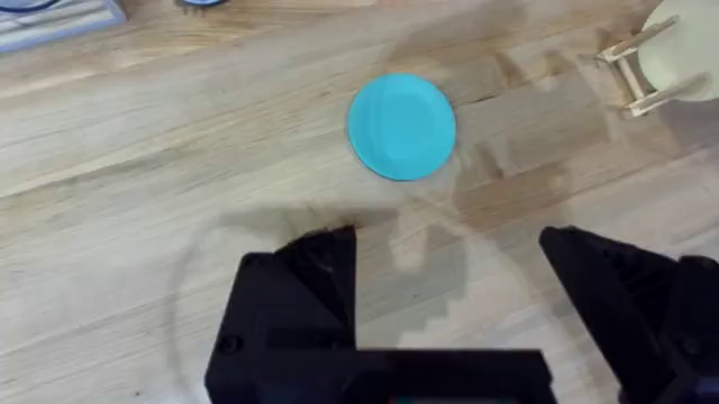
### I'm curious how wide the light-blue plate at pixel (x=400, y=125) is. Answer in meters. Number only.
0.114

